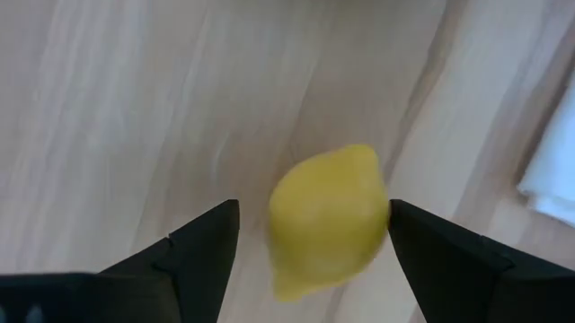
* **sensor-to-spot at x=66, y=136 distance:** 4.1 in.
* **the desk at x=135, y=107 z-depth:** 4.2 in.
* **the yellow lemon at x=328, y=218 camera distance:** 3.8 in.
